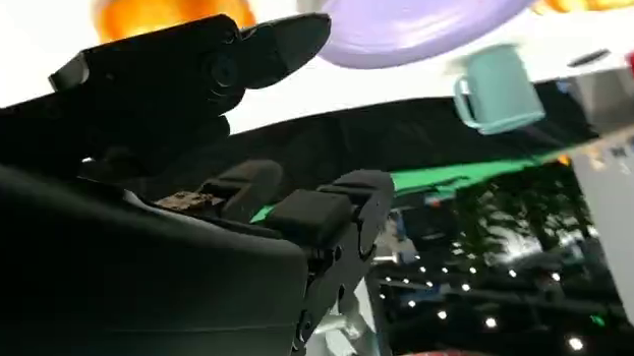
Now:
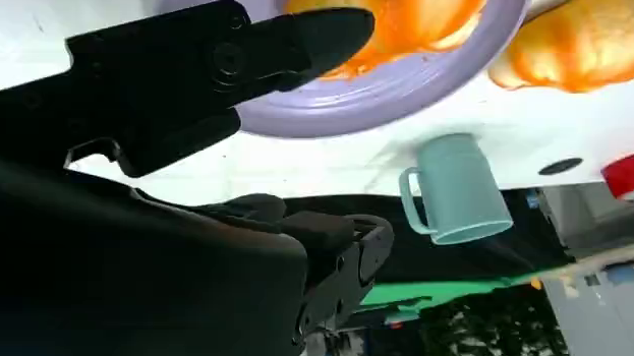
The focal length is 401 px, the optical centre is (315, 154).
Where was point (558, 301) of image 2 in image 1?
[584, 174]
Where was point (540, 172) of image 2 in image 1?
[569, 65]
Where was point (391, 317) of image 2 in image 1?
[429, 198]
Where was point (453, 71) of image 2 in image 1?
[502, 9]
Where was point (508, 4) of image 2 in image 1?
out of view
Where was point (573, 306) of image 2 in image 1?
[599, 178]
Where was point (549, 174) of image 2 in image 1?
[577, 66]
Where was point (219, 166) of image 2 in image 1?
[312, 89]
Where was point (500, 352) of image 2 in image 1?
[526, 223]
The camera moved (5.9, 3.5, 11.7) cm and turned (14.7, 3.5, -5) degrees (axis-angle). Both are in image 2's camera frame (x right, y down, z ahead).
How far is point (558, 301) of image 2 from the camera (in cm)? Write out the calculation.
Same point in image 1: (584, 174)
Lens distortion: small
Corrected for the turn = (584, 174) rotated by (-14.7, -3.5, 5) degrees = (556, 301)
Shift in x = 556 - 558 = -2 px, too small to triangulate
Depth by eye ≈ 220.5 cm
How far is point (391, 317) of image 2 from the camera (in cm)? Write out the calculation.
Same point in image 1: (429, 198)
Lens distortion: small
Corrected for the turn = (429, 198) rotated by (-14.7, -3.5, 5) degrees = (400, 315)
Shift in x = 400 - 391 = 9 px, too small to triangulate
Depth by eye ≈ 132.8 cm
